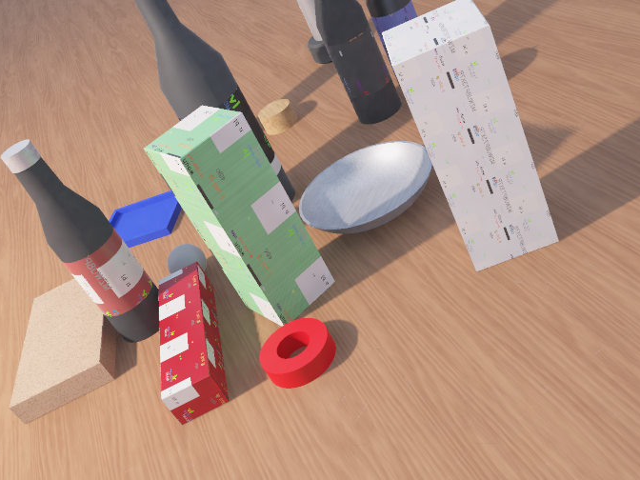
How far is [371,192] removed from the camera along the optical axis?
838 mm

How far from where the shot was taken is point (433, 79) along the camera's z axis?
0.565 m

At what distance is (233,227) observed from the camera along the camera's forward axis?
0.662 meters

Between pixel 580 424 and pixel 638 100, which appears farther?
pixel 638 100

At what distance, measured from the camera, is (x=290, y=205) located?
27.24 inches

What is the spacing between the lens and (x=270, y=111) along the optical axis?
3.540ft

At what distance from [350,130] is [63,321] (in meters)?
0.421

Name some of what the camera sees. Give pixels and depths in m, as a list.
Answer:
- bottle (89, 247): 0.746 m
- box (63, 352): 0.804 m
- ball (186, 257): 0.833 m

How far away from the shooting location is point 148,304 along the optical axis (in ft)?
2.616

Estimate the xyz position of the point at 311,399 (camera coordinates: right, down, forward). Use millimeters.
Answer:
(-7, 132, 630)

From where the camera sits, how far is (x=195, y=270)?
80.2 centimetres

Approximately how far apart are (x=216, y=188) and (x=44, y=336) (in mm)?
334

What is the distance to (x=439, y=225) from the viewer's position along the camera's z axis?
2.443 feet

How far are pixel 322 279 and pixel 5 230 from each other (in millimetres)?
712

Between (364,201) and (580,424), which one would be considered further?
(364,201)

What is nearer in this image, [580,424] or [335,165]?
[580,424]

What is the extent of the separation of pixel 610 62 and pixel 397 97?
262mm

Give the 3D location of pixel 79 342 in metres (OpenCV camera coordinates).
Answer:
(-0.252, 0.107, 0.807)
